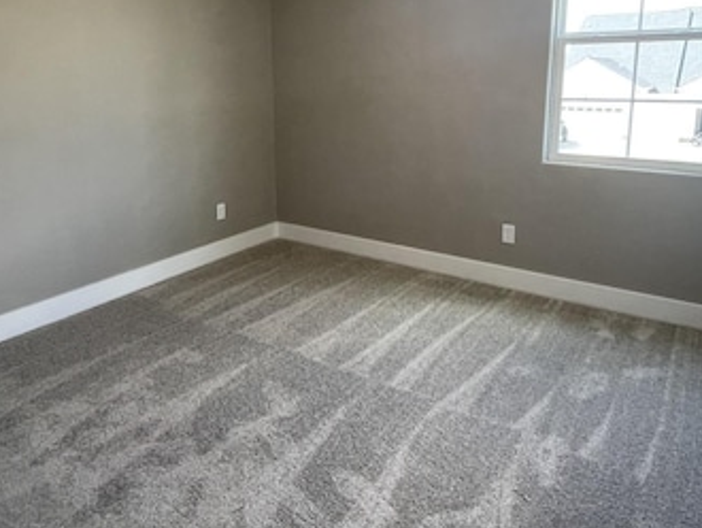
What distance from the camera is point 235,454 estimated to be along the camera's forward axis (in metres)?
2.18

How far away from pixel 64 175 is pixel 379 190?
83.9 inches

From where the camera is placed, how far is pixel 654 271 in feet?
10.7

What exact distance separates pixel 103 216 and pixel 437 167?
2.21 m

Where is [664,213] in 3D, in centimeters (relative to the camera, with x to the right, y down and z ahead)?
(173, -31, 312)

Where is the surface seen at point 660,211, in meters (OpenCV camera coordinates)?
(1.71, -0.32, 3.13)

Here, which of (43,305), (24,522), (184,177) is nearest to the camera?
(24,522)

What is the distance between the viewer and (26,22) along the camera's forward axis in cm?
268

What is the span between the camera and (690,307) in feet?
10.5

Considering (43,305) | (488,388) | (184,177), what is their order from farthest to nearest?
(184,177), (43,305), (488,388)

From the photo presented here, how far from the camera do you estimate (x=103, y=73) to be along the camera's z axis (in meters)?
3.10

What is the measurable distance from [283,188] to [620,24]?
107 inches

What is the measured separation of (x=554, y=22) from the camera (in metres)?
3.11

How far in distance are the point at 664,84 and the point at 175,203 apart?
10.2 feet

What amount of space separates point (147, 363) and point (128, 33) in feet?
6.47

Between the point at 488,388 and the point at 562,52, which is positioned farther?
the point at 562,52

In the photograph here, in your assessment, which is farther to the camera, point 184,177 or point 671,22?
point 184,177

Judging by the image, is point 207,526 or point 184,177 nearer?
point 207,526

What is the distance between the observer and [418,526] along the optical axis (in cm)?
188

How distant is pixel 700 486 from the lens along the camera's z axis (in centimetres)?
209

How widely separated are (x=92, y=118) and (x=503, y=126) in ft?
8.30

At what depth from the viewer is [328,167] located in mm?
4295

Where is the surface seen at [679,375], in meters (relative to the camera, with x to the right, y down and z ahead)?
(1.52, 0.48, 2.75)
